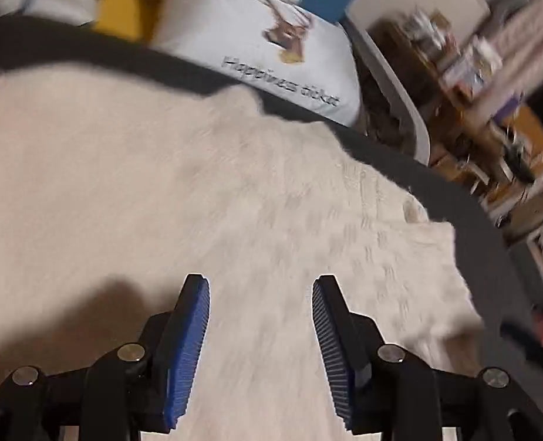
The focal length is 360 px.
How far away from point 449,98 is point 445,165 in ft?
0.90

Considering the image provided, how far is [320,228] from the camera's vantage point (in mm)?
265

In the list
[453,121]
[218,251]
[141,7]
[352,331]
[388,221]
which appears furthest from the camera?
[453,121]

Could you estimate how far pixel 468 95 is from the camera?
119.0 centimetres

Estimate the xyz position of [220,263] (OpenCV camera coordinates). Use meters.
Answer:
(-0.027, 0.023, 0.190)

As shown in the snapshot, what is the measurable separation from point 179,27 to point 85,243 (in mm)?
556

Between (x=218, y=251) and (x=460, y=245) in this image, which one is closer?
(x=218, y=251)

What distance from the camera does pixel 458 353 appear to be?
0.31 meters

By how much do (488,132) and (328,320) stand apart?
1.55 metres

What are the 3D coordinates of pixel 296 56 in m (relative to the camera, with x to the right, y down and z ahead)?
(0.052, -0.335, 0.680)

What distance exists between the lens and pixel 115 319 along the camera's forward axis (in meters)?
0.14

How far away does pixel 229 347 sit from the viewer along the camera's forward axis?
0.18m

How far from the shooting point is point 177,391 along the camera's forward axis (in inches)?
2.99

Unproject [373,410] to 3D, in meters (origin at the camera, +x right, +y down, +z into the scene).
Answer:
(0.022, 0.042, 0.069)

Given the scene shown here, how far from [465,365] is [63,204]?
37.8 centimetres

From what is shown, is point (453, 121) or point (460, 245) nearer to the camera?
point (460, 245)

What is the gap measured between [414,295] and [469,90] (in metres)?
1.24

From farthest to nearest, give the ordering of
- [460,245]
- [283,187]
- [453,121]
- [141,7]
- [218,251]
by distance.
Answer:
[453,121] > [141,7] > [460,245] > [283,187] > [218,251]

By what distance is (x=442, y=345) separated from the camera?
11.89 inches

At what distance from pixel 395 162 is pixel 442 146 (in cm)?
82.3

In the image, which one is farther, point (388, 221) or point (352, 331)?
point (388, 221)

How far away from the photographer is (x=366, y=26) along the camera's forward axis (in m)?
1.19

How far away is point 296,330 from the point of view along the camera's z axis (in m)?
0.21
